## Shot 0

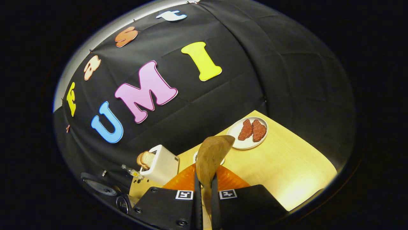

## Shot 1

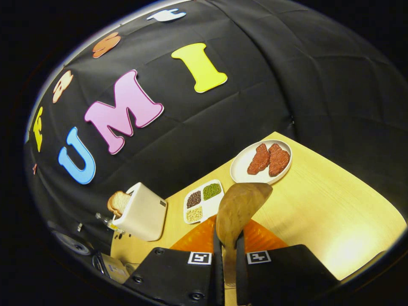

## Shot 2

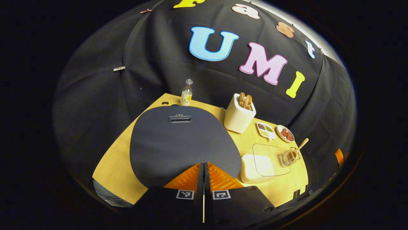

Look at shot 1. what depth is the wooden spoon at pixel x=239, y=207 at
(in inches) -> 3.6 inches
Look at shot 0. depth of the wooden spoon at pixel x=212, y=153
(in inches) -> 3.9 inches
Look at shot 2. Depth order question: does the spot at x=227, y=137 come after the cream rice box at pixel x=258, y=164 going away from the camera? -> nope
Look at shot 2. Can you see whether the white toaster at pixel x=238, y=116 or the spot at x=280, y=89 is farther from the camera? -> the spot at x=280, y=89
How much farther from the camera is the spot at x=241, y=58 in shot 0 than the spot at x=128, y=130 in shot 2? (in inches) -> 9.6 inches
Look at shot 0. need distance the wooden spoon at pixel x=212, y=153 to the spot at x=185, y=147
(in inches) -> 27.1 inches
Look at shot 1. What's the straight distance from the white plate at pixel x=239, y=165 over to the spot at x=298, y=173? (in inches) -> 8.1 inches
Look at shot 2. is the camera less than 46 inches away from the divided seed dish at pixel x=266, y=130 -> yep
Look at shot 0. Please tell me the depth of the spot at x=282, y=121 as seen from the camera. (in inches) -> 29.1 inches
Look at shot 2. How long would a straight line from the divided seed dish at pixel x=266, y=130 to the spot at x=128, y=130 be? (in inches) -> 33.2 inches
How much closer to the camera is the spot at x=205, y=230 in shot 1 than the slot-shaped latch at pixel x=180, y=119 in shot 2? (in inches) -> 4.0 inches
